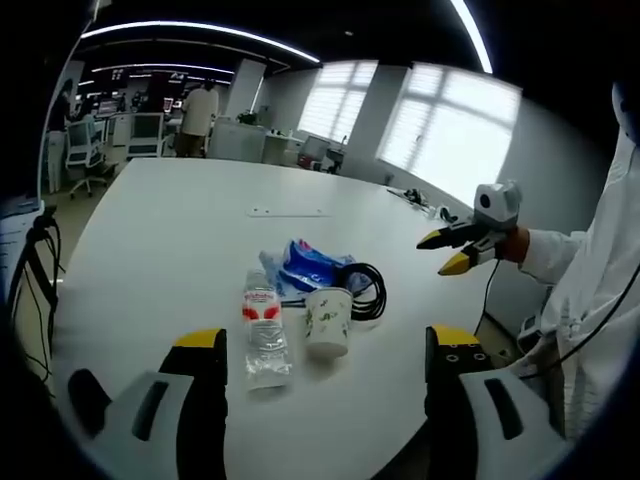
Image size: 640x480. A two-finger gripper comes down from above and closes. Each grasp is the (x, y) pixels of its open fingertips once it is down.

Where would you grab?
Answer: [[299, 317], [353, 328]]

